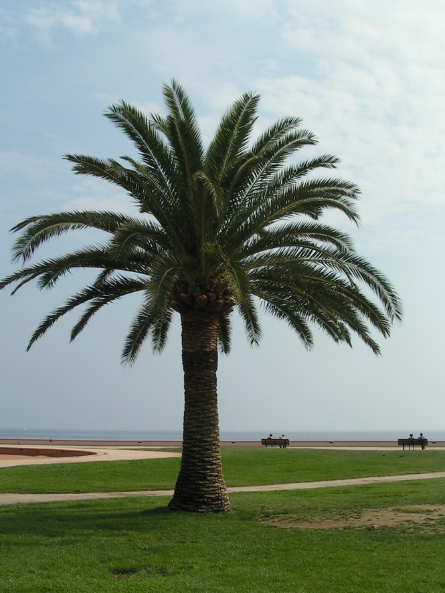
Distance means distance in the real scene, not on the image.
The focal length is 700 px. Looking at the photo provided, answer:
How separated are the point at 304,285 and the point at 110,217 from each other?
4.46 m

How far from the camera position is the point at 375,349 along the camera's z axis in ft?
52.4

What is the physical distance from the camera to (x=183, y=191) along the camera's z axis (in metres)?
14.7

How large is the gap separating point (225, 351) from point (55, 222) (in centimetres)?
808

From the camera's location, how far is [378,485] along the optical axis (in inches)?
805

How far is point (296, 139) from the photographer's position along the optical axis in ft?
51.4

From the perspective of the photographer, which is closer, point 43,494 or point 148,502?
point 148,502

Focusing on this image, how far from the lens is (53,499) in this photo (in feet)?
59.1

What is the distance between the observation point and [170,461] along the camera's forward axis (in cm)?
2662

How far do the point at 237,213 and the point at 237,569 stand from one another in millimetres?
7626

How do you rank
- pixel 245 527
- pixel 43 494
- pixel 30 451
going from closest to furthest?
1. pixel 245 527
2. pixel 43 494
3. pixel 30 451

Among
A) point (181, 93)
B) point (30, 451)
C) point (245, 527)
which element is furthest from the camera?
point (30, 451)

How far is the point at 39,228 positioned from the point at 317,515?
8.11m

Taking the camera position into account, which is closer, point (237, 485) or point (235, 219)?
point (235, 219)

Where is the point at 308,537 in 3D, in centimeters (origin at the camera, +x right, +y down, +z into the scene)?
(145, 404, 1192)

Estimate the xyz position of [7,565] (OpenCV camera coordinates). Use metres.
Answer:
(-2.93, 3.67, 9.62)

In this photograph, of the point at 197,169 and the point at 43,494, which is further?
the point at 43,494

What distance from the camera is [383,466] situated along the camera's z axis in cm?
2740

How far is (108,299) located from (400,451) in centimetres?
2315

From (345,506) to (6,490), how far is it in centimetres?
985

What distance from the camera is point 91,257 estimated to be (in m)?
15.4

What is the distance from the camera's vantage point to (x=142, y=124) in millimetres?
14815

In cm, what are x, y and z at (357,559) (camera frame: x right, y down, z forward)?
(192, 375, 1014)
